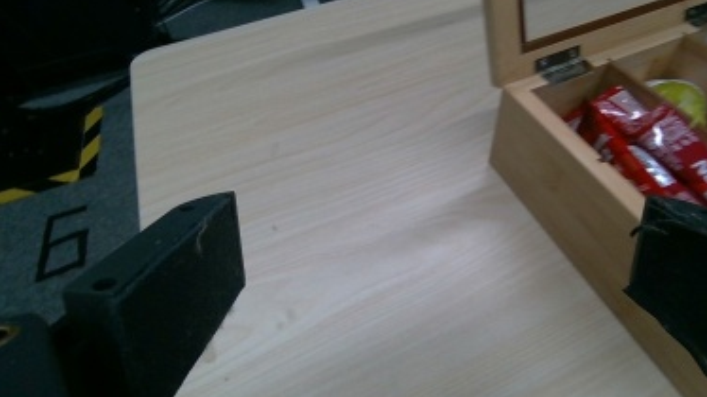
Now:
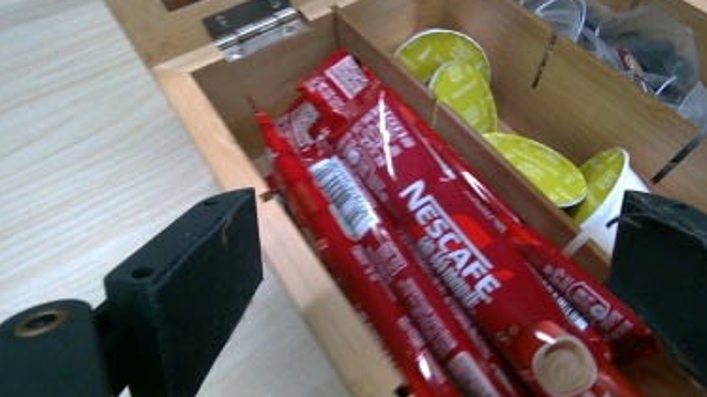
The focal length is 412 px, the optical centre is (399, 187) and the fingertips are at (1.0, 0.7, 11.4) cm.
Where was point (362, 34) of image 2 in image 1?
[632, 78]
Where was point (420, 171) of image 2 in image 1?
[704, 155]
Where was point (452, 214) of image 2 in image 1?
out of view
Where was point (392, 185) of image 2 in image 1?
[685, 161]
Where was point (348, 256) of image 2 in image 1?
[662, 194]
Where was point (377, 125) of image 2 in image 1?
[671, 128]
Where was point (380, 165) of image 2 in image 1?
[676, 150]
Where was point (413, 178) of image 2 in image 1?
[699, 158]
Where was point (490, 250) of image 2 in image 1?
out of view
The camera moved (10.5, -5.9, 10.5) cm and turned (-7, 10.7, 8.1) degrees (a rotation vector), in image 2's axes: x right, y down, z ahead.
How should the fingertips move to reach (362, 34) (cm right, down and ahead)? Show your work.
Same point in image 1: (632, 78)
Lens distortion: small
Corrected for the turn = (632, 78) rotated by (7, -10.7, -8.1) degrees = (527, 7)
Disparity in x = 527 - 362 = 165 px
Pixels from centre = 527 - 399 = 128 px
Depth = (focal length * move right - pixels from centre * move ahead) / disparity = (412 * 10.5 - 128 * 10.5) / 165 = (4326 - 1344) / 165 = 2982 / 165 = 18.1 cm
Right of the camera = (x - centre x) * depth / focal length = (362 - 399) * 18.1 / 412 = -1.6 cm
Down from the camera = (y - centre y) * depth / focal length = (34 - 187) * 18.1 / 412 = -6.7 cm
From the fingertips = (right, down, depth) - fingertips = (-1.6, -6.7, 18.1) - (1.0, 0.7, 11.4) = (-2.6, -7.4, 6.7) cm
Would the fingertips close on that exact spot? no
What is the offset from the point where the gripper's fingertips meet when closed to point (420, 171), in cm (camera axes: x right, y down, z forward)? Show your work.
Same point in image 1: (704, 155)
Lens distortion: small
Corrected for the turn = (704, 155) rotated by (7, -10.7, -8.1) degrees = (593, 76)
Disparity in x = 593 - 420 = 173 px
Pixels from centre = 593 - 399 = 194 px
Depth = (focal length * move right - pixels from centre * move ahead) / disparity = (412 * 10.5 - 194 * 10.5) / 173 = (4326 - 2037) / 173 = 2289 / 173 = 13.2 cm
Right of the camera = (x - centre x) * depth / focal length = (420 - 399) * 13.2 / 412 = 0.7 cm
Down from the camera = (y - centre y) * depth / focal length = (171 - 187) * 13.2 / 412 = -0.5 cm
From the fingertips = (right, down, depth) - fingertips = (0.7, -0.5, 13.2) - (1.0, 0.7, 11.4) = (-0.3, -1.2, 1.8) cm
Would the fingertips close on that exact spot? no
